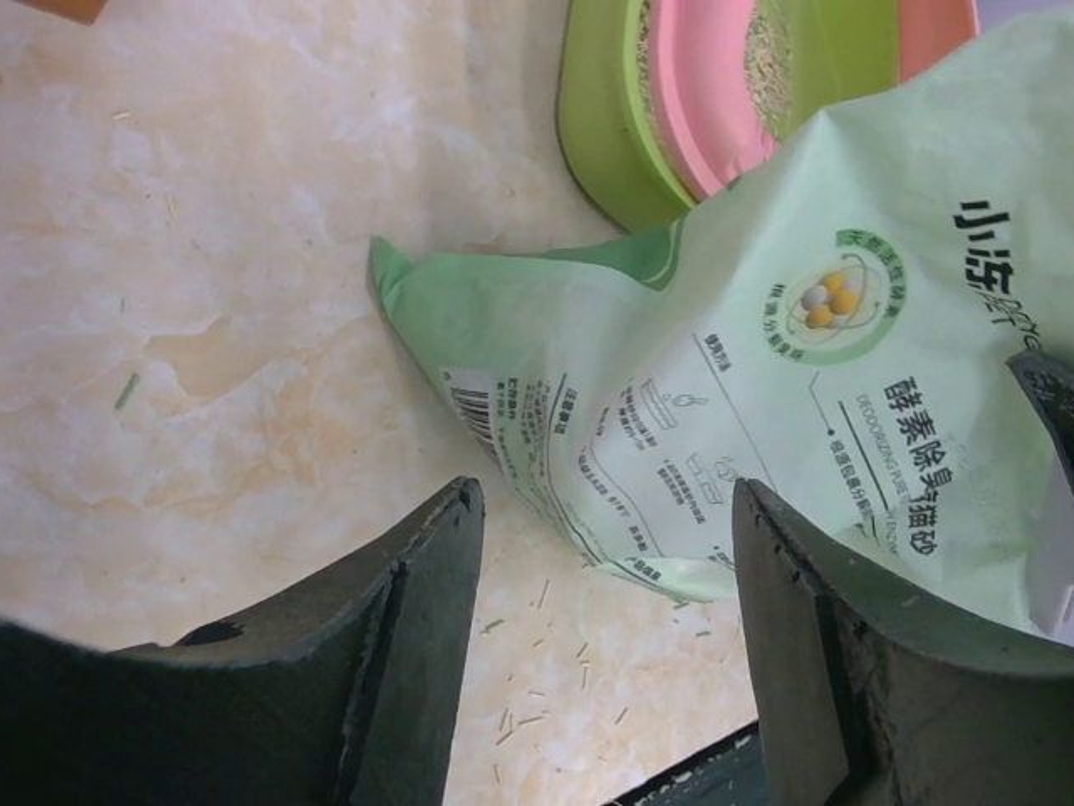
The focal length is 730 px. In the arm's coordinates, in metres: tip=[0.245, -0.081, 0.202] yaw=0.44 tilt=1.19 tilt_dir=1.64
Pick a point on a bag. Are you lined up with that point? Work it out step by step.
Bag: pixel (1042, 202)
Spot straight below the gripper: (285, 512)
Offset right in the image: about 0.106 m
Offset up in the image: about 0.079 m
Image right, in the arm's axes = (cos(yaw), sin(yaw)) = (cos(0.44), sin(0.44)) = (0.905, 0.426)
Image up, in the arm's axes = (-sin(yaw), cos(yaw)) = (-0.426, 0.905)
Move = offset right * image right + offset up * image up = 0.106 * (0.905, 0.426) + 0.079 * (-0.426, 0.905) = (0.062, 0.117) m
Target = tip + move = (0.245, -0.081) + (0.062, 0.117) = (0.307, 0.036) m
Length of the move = sqrt(0.062^2 + 0.117^2) = 0.132 m
Lined up (within 0.02 m)? 0.132 >= 0.02, so no
